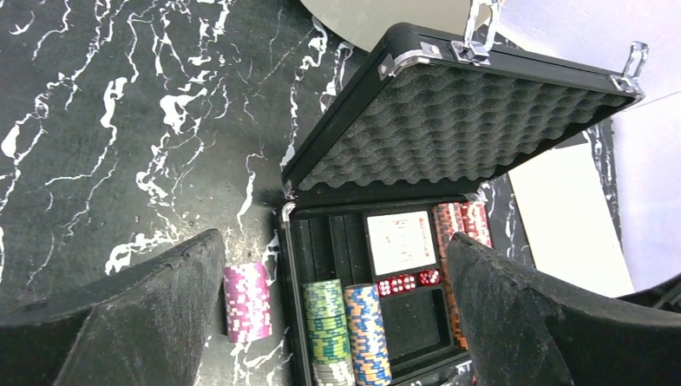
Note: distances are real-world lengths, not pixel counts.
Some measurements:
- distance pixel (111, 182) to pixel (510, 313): 343 millimeters.
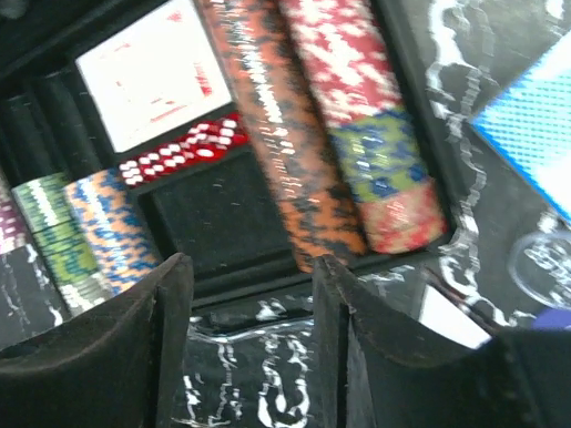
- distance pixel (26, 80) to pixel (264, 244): 199 millimeters.
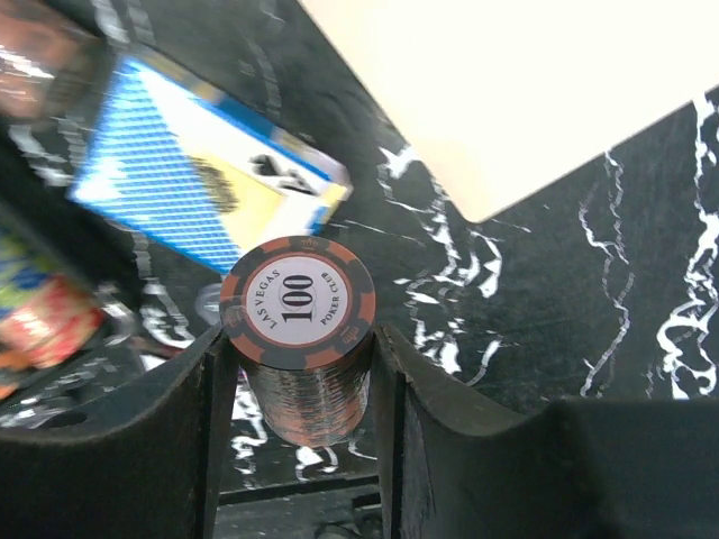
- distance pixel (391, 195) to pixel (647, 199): 118 millimeters.
